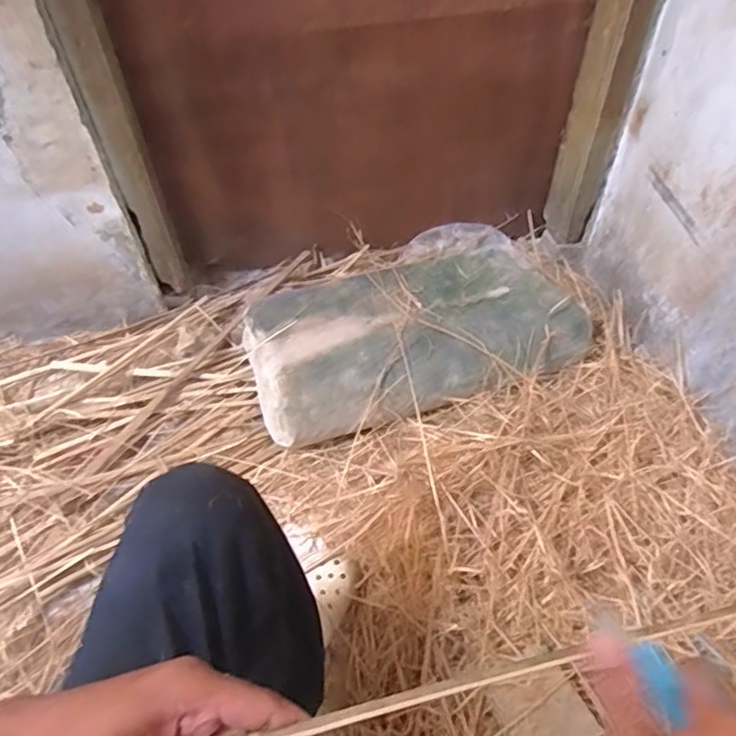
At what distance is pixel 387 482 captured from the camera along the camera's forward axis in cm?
93.1

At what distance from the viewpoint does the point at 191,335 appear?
1179mm

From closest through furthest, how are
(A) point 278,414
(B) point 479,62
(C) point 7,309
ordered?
(A) point 278,414 < (B) point 479,62 < (C) point 7,309

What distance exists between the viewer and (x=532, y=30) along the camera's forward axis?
105.5cm

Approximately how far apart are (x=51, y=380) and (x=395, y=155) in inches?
32.19

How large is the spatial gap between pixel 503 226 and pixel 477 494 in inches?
26.06

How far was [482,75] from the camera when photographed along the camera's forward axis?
110.5 centimetres

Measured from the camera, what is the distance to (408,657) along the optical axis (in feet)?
2.608

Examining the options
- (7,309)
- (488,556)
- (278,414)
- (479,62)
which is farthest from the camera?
(7,309)

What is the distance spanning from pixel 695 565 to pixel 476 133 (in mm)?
861

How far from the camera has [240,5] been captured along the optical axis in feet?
3.163

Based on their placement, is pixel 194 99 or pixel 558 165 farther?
pixel 558 165

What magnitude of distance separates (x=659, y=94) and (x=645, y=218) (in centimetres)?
20.8

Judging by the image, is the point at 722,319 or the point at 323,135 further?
the point at 323,135

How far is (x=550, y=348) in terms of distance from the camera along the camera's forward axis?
1.064 metres

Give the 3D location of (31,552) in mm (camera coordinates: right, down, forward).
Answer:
(-534, 292, 946)

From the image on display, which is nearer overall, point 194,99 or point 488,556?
point 488,556

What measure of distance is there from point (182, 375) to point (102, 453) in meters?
0.203

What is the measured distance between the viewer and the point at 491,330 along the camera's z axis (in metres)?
1.077

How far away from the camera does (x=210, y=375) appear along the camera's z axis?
1143 mm

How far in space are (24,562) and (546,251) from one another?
46.62 inches

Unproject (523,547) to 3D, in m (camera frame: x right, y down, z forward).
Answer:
(0.227, 0.262, 0.870)

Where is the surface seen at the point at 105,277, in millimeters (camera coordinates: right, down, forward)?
(-516, -177, 1175)
